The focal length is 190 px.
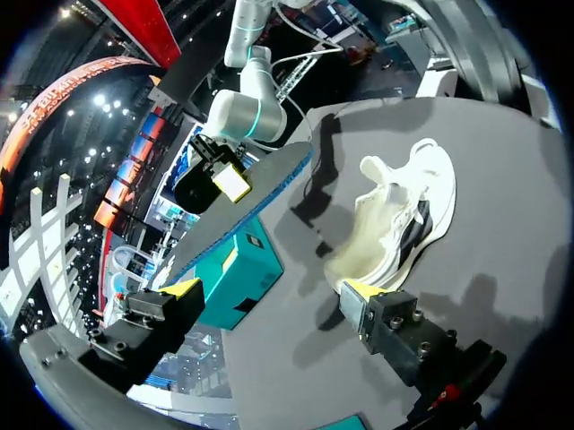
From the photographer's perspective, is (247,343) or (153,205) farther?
(153,205)

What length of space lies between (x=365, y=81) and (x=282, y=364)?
9.651 ft

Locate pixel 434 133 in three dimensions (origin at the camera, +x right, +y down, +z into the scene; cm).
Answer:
(33.0, -17.5, 27.8)

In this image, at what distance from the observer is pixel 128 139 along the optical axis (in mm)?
3842

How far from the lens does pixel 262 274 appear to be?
470 millimetres

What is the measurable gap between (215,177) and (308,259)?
32.2 centimetres

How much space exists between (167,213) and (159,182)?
953mm

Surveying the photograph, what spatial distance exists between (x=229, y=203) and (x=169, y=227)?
5814 millimetres

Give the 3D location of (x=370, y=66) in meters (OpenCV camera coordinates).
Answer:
(1.384, -2.273, 2.004)

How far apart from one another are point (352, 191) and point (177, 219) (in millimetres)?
5636

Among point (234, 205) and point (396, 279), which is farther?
point (396, 279)

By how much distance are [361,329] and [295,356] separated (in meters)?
0.34

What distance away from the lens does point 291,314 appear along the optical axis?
0.39 meters

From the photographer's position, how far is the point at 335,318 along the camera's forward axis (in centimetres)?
30.1

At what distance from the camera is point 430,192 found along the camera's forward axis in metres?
0.21

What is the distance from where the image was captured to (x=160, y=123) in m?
4.13

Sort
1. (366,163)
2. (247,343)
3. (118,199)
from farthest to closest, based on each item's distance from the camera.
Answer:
(118,199)
(247,343)
(366,163)

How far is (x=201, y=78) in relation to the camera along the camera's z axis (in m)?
1.91

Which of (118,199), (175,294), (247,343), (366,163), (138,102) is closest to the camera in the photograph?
(175,294)

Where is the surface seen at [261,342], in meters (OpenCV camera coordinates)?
(-0.050, 0.330, 0.407)

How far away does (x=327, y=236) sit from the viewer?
0.43 metres

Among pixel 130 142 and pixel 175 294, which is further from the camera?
pixel 130 142

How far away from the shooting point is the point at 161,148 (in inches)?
171.63
